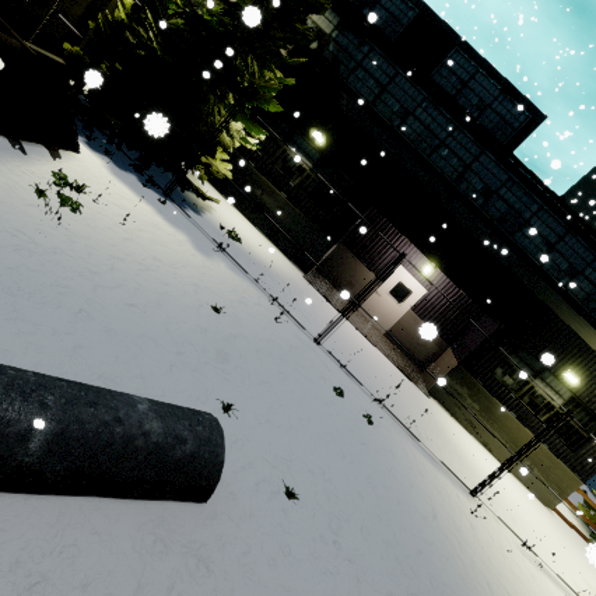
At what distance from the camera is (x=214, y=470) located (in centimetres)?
477

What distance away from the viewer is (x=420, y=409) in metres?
13.7

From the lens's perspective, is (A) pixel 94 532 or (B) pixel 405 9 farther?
(B) pixel 405 9

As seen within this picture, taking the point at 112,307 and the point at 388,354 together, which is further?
the point at 388,354

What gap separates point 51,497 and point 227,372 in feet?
11.5

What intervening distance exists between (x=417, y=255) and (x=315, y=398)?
10.1 meters

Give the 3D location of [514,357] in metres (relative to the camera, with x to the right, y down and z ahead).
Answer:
(7.55, 2.03, 15.40)

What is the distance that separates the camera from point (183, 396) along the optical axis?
233 inches

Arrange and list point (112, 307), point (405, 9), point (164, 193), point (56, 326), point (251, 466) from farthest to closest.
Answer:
point (405, 9), point (164, 193), point (112, 307), point (251, 466), point (56, 326)

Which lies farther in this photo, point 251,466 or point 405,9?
point 405,9

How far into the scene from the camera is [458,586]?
7.33 metres

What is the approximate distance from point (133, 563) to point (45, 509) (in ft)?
2.68

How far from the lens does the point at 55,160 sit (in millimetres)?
8196

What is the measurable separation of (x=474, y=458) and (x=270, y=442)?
32.8ft

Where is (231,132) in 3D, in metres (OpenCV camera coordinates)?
(-1.76, -4.47, 11.83)

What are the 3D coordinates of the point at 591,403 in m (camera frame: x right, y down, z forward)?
(10.01, 3.56, 15.06)

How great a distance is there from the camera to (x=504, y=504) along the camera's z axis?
12.6 meters

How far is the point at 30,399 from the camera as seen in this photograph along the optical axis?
363cm

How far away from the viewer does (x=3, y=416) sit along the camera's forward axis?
3432 millimetres

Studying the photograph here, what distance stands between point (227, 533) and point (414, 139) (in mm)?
13522

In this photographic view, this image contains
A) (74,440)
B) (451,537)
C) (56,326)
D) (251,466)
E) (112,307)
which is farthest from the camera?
(451,537)

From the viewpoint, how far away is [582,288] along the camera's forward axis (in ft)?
47.9

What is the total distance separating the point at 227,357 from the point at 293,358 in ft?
7.40
